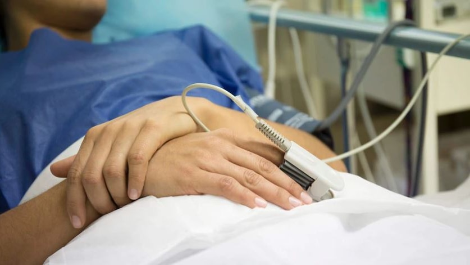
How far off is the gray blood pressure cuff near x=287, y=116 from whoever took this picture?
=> Around 114 centimetres.
